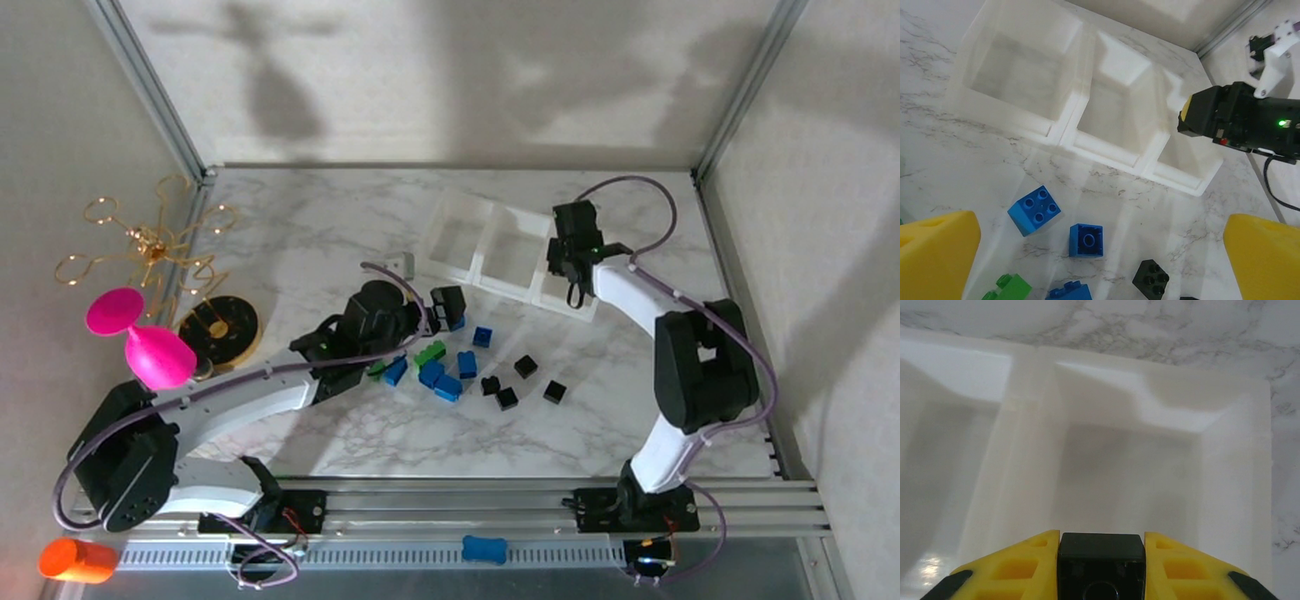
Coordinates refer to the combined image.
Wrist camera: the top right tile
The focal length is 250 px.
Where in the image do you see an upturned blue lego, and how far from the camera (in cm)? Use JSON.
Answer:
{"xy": [1086, 240], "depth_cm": 26.3}

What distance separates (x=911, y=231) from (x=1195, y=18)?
2.430 feet

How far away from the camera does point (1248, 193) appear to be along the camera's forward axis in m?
0.518

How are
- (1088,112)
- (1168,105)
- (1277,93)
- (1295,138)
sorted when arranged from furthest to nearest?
(1168,105)
(1088,112)
(1277,93)
(1295,138)

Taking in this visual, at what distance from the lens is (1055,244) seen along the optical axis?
261 mm

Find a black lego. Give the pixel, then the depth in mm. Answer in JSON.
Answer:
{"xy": [1151, 279], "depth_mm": 280}

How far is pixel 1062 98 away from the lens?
0.972ft

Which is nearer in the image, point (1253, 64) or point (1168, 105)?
point (1253, 64)

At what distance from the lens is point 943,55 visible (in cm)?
28.9

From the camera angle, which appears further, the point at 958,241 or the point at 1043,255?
the point at 1043,255

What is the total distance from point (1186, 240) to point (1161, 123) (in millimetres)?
182

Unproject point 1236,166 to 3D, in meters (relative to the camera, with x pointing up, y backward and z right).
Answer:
(-0.040, -0.547, 0.310)

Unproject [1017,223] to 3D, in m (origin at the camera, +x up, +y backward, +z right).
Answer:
(-0.074, -0.243, -0.082)

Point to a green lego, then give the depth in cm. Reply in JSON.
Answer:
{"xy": [1008, 289], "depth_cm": 19.4}

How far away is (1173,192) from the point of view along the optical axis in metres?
0.395

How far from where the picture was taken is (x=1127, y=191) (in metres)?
0.344

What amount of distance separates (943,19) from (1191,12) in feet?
1.841

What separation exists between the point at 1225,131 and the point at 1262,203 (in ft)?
1.277

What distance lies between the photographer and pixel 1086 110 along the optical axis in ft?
1.214

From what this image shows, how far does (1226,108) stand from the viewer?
25.8cm
